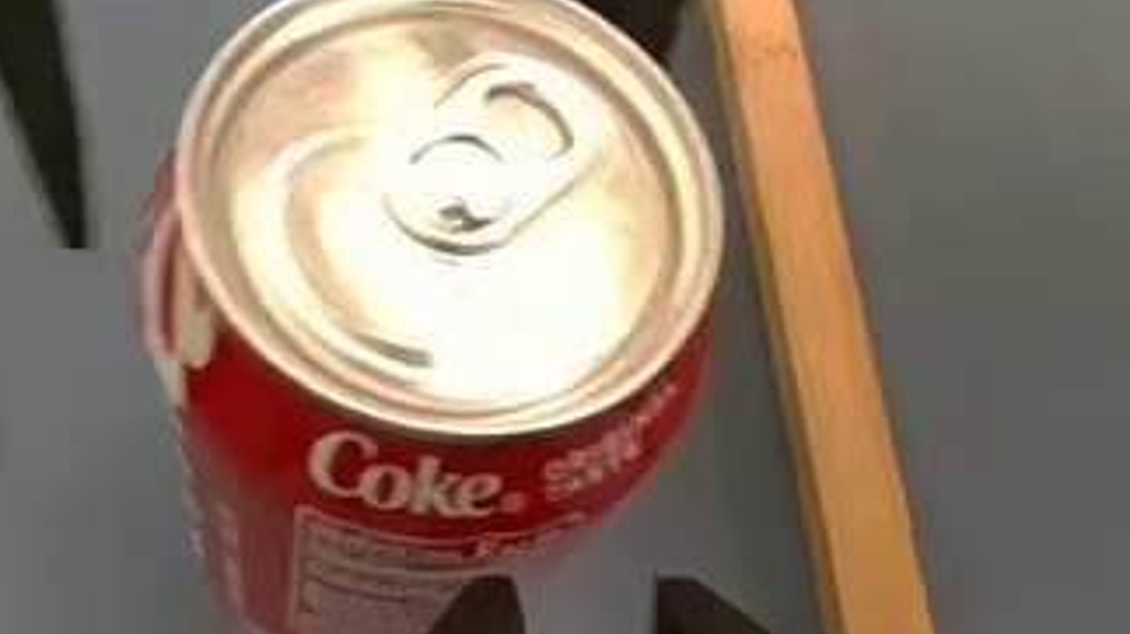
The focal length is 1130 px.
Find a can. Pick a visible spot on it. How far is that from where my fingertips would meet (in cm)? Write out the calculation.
Where the fingertips would meet: at (616, 629), depth: about 10.9 cm
Can: at (432, 257), depth: about 8.9 cm
Forward = object depth - fingertip depth = 8.9 - 10.9 = -2.0 cm
Right of the fingertips: about -1.6 cm
Down from the fingertips: about -3.3 cm
Total distance = sqrt(forward^2 + right^2 + down^2) = sqrt((-2.0)^2 + (-1.6)^2 + (-3.3)^2) = 4.2 cm
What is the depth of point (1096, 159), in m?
0.28
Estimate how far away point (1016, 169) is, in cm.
27.5
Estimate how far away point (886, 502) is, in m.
0.23
